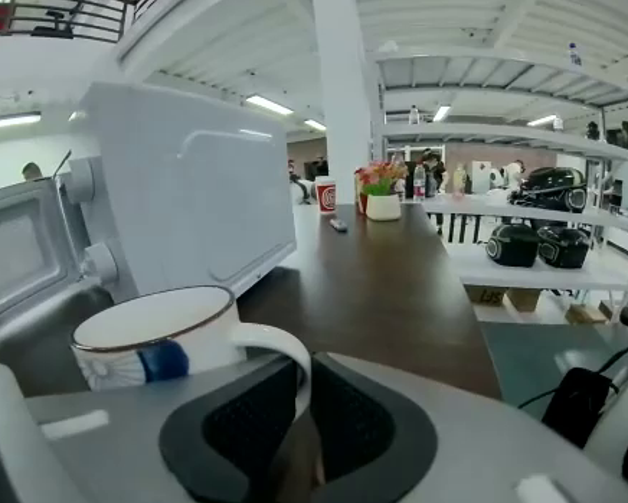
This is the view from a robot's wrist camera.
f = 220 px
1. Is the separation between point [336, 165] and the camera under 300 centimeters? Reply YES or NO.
YES
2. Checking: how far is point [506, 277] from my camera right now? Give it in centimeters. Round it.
105
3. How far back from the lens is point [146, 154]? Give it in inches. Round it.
6
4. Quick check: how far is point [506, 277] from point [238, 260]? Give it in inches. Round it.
58
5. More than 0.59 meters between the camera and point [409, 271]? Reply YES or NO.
NO
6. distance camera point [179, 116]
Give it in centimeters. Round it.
16
